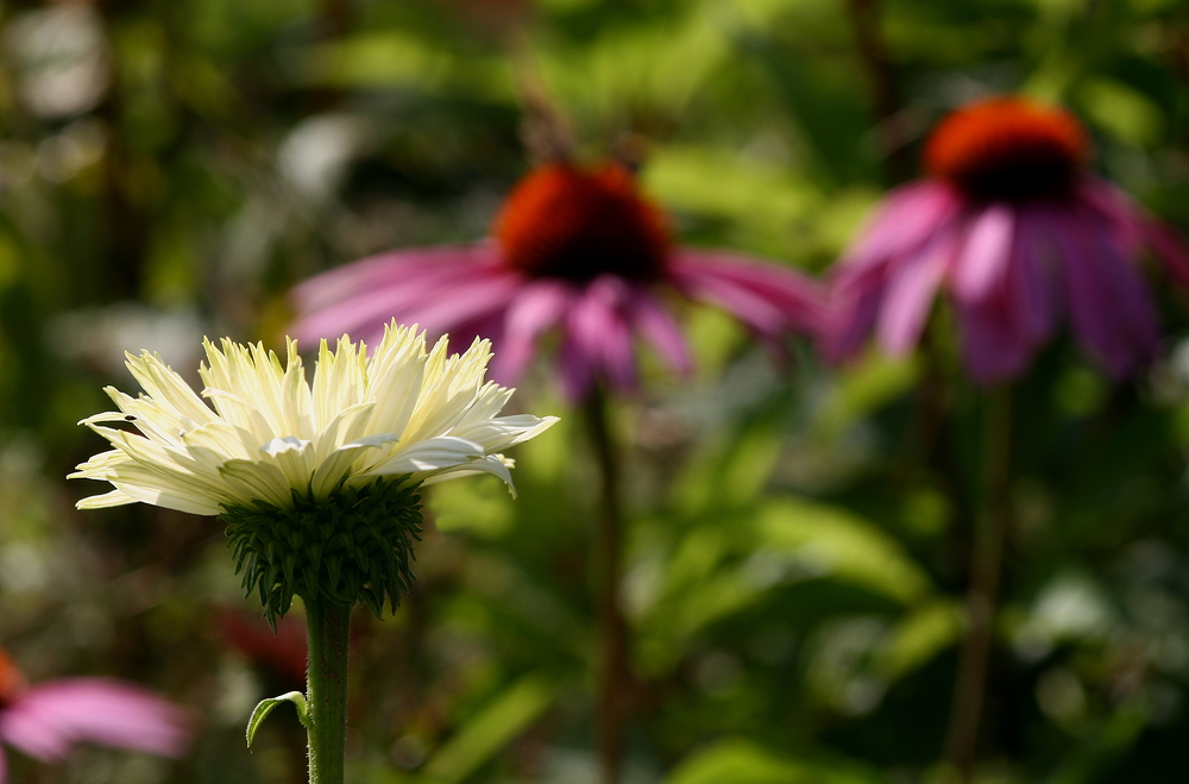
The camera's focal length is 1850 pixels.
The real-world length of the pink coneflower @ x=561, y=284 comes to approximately 0.09 metres.
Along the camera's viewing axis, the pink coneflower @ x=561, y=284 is 0.33 metres out.
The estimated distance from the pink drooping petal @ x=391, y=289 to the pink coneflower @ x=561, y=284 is 0.03 metres.
